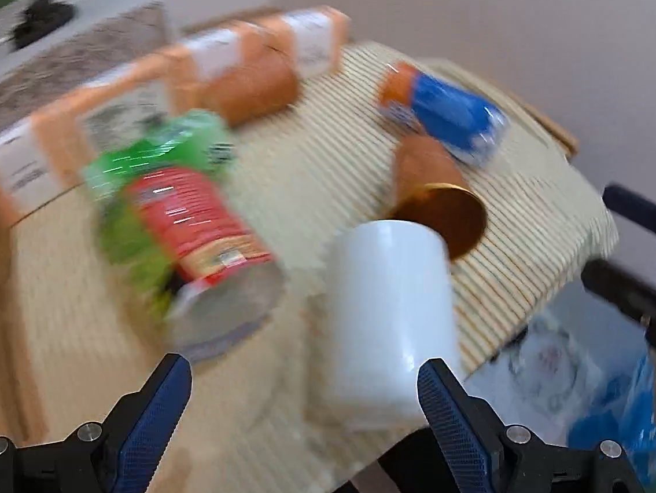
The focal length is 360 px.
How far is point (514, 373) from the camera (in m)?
0.890
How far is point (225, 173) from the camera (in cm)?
31.5
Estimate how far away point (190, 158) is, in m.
0.264
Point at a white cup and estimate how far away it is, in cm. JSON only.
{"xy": [390, 313], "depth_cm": 16.5}
